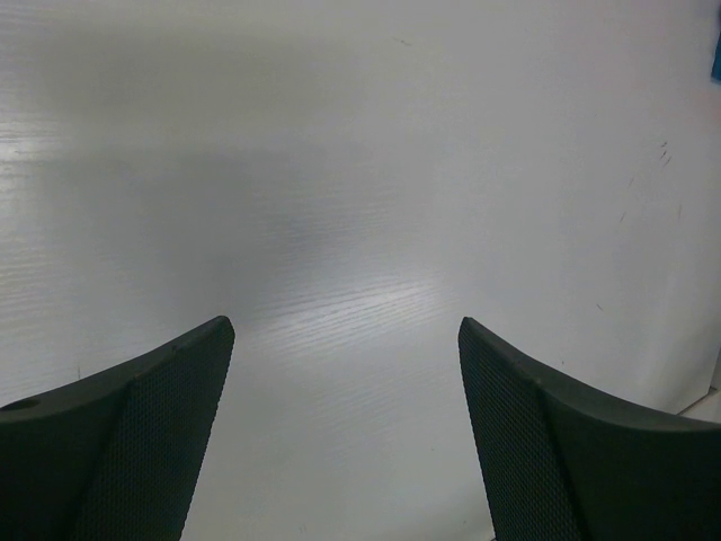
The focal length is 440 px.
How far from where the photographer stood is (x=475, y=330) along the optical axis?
128 mm

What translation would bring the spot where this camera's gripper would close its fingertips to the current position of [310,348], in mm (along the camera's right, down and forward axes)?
(-26, 31, 137)

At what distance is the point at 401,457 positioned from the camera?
0.363m

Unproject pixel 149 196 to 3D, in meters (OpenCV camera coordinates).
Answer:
(-0.103, -0.038, 0.214)

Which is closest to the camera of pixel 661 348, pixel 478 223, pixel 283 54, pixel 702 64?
pixel 283 54

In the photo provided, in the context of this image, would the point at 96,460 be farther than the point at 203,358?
No

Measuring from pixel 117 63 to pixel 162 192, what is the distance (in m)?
0.058

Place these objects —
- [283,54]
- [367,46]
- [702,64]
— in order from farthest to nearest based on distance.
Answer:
[702,64] → [367,46] → [283,54]

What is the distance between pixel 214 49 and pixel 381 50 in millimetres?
97

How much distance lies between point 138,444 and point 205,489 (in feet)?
0.722

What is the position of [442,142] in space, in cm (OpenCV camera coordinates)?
(5.5, -8.9, 29.6)

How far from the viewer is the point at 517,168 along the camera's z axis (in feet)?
1.123

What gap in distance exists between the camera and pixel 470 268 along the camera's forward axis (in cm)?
34.4

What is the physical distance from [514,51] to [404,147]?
0.372 feet

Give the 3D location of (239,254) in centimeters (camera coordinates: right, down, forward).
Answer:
(-6.7, -1.1, 24.5)

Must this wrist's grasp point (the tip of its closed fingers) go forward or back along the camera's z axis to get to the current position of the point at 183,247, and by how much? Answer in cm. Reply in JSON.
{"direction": "forward", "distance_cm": 7.9}

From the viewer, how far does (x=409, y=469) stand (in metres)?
0.372

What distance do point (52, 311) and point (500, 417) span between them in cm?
20.6

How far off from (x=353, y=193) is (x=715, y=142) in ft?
1.592

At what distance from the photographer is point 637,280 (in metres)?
0.492

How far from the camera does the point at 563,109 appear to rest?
0.352 metres

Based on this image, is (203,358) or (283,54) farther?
(283,54)

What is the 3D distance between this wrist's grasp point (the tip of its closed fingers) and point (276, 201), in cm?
12.1

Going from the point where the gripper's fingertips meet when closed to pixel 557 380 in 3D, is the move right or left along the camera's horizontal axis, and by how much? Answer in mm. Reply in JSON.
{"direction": "right", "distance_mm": 47}

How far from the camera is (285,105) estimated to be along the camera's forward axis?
236 mm

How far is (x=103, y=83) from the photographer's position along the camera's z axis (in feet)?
0.631

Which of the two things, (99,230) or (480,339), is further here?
(99,230)
